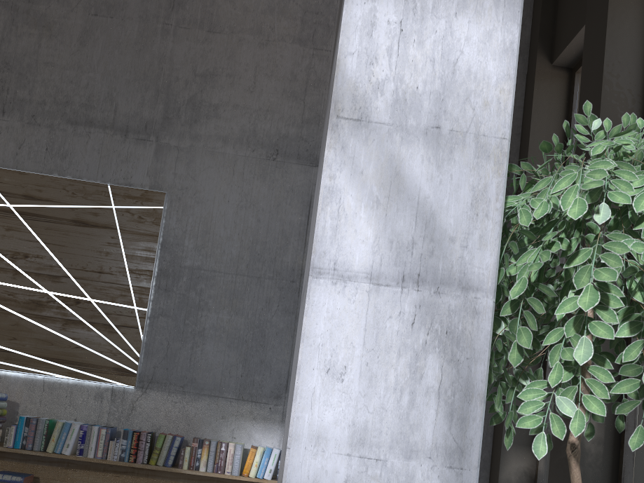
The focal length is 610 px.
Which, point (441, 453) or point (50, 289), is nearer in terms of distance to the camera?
point (441, 453)

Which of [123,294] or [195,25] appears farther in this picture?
[195,25]

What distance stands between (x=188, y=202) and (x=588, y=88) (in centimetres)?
290

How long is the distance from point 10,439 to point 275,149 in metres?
2.89

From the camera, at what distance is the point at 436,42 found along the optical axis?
1.48m

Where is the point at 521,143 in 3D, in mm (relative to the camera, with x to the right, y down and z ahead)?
(1609, -774, 5185)

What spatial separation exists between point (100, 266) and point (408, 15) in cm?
374

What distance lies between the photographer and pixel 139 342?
4.53m

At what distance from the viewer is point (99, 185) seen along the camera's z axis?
4816 mm

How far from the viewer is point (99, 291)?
4603 millimetres

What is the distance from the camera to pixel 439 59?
1465 millimetres

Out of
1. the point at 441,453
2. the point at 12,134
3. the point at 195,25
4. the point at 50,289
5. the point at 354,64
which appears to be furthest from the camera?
the point at 195,25

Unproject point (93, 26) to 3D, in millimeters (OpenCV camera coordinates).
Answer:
(-1817, -1679, 5178)

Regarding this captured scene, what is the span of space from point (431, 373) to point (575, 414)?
0.32 meters

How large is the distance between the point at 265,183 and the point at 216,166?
411 mm

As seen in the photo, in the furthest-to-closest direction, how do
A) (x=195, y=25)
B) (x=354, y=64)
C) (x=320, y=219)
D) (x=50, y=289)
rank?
(x=195, y=25)
(x=50, y=289)
(x=354, y=64)
(x=320, y=219)

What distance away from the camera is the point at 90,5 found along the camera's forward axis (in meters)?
5.22

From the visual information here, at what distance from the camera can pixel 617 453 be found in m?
3.39

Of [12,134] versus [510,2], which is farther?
[12,134]

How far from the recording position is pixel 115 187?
4824mm

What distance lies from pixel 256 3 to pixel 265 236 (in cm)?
193

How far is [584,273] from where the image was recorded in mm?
1342

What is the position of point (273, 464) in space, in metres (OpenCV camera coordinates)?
(-0.34, 1.55, 4.11)
